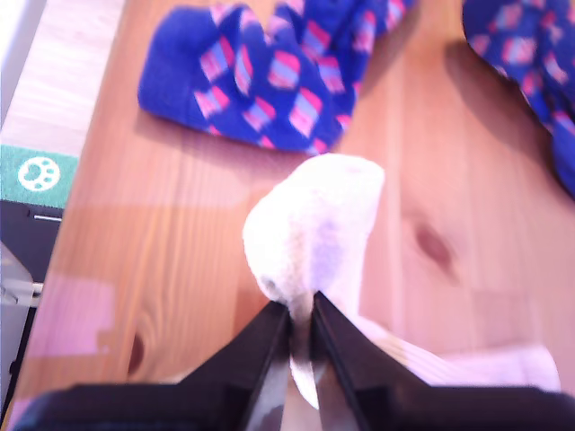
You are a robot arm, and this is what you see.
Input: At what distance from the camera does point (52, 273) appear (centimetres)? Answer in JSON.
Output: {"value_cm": 18.7}
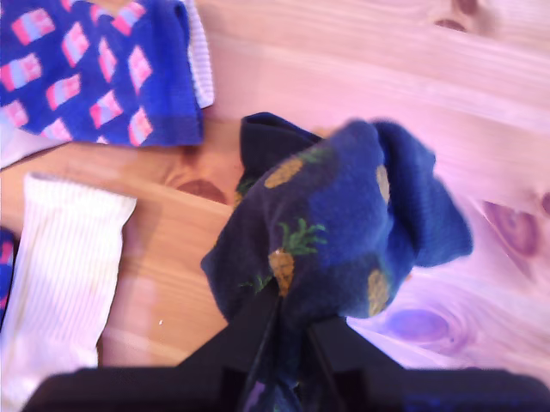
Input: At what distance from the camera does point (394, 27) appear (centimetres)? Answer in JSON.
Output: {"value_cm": 23.6}
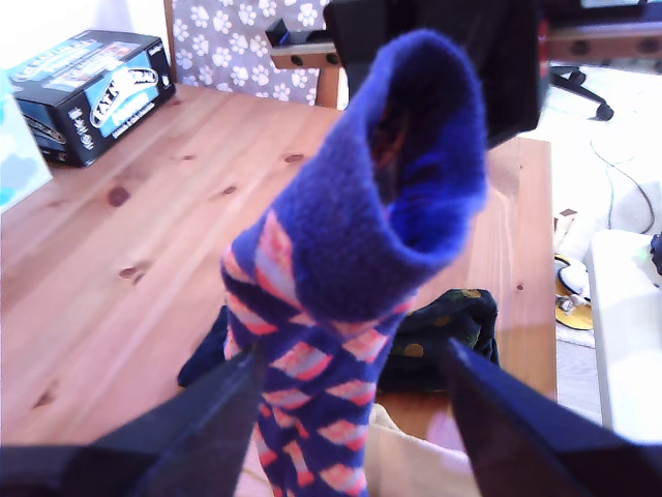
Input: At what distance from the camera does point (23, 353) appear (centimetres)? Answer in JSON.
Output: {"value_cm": 42.3}
